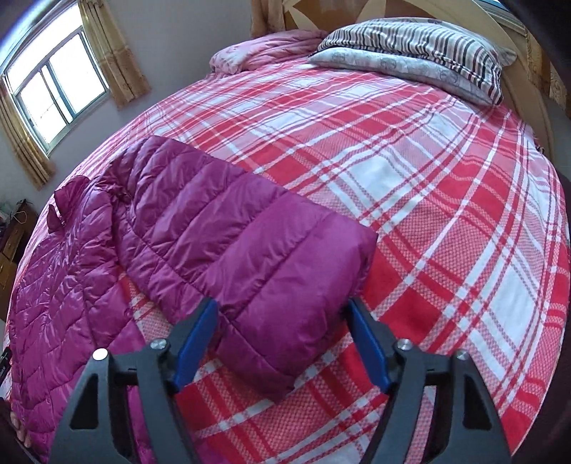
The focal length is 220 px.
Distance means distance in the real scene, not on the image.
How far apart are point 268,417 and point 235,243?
0.12 m

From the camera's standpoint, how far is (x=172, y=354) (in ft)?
0.22

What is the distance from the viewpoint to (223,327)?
0.12m

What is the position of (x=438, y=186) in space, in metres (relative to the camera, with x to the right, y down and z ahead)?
(0.139, -0.050, 0.148)

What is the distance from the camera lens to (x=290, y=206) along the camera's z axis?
5.83 inches

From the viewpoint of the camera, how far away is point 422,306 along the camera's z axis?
0.11m

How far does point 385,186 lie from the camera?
0.528ft

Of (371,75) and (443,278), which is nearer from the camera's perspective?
(443,278)

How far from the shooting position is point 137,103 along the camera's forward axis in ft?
4.74

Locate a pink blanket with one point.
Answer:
(264,50)

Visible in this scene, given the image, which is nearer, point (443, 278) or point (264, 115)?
point (443, 278)

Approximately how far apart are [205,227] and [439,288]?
6.63 inches

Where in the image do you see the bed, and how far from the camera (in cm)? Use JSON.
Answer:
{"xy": [428, 214], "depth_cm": 13.7}

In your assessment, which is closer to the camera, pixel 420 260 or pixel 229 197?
pixel 420 260

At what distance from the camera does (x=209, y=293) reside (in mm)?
131

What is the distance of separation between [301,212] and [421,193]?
10.4 cm

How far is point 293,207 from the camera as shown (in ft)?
0.48

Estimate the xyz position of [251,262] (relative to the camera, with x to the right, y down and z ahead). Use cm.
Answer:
(-1.7, 1.1, 13.1)

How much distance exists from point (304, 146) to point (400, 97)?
0.726 ft
